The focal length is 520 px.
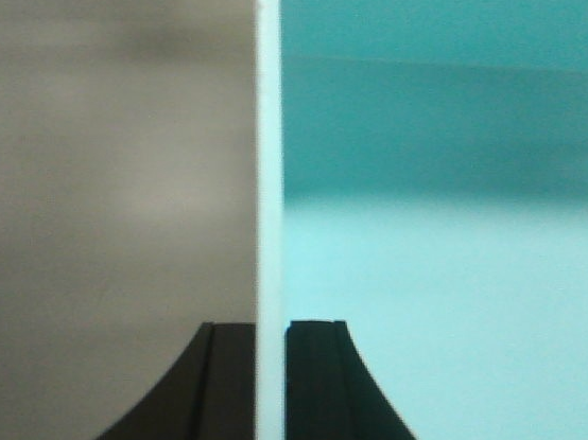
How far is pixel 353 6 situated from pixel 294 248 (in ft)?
0.56

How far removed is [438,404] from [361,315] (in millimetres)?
77

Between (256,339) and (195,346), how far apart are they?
1.2 cm

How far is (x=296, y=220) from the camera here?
1.411 ft

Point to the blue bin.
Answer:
(446, 294)

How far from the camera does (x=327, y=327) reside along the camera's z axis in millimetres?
108

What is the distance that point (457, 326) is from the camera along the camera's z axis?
1.070 feet

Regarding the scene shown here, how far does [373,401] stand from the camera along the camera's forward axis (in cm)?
8.8

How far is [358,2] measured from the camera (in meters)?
0.31

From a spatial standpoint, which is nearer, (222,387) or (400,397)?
(222,387)

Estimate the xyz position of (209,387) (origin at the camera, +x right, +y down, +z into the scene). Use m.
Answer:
(-0.014, 0.029, 0.090)

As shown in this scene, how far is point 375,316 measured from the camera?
334mm

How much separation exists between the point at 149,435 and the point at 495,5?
345 millimetres

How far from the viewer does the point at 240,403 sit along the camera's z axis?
8.6 cm

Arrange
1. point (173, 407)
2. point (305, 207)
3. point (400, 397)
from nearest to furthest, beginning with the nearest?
point (173, 407) < point (400, 397) < point (305, 207)

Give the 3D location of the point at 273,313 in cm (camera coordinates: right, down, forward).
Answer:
(-0.4, 1.7, 9.5)

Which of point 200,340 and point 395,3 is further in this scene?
point 395,3

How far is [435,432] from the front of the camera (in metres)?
0.27
